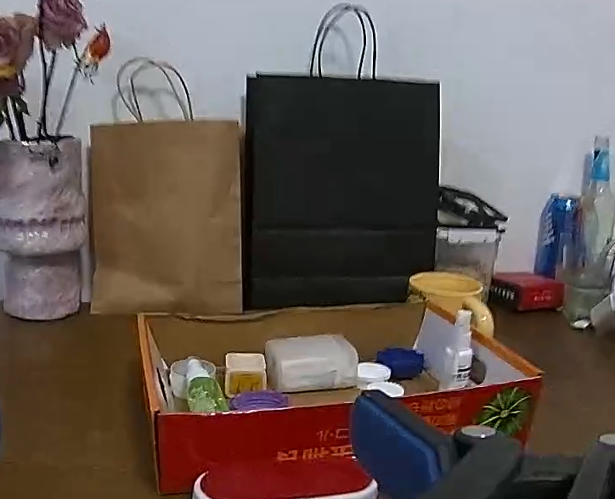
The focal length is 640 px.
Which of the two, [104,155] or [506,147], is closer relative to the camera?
[104,155]

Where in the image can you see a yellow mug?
(449, 291)

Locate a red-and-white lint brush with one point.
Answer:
[284,495]

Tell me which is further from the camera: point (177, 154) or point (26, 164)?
point (177, 154)

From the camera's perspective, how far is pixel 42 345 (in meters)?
0.71

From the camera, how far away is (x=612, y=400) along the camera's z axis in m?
0.63

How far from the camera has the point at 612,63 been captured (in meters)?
1.00

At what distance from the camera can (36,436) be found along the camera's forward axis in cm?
50.1

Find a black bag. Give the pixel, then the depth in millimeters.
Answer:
[343, 187], 832 millimeters

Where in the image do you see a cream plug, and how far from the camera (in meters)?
[245,372], 0.606 meters

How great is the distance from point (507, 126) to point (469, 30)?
6.37 inches

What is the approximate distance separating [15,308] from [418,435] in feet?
2.59

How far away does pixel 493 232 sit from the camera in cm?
88.6

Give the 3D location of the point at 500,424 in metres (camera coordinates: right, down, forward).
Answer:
(0.171, 0.148, 0.516)

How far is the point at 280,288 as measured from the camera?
84.3 centimetres

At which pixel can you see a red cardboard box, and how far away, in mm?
[309, 433], 458 mm

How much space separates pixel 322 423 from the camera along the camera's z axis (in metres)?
0.46

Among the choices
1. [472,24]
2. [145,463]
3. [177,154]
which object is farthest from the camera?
[472,24]

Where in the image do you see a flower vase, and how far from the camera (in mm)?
(43, 229), 756 mm

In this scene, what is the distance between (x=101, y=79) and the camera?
0.84 meters

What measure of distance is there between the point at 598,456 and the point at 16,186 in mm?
772

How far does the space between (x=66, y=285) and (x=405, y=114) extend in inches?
20.02

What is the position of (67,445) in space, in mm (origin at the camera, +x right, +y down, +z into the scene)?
(-199, 170, 495)
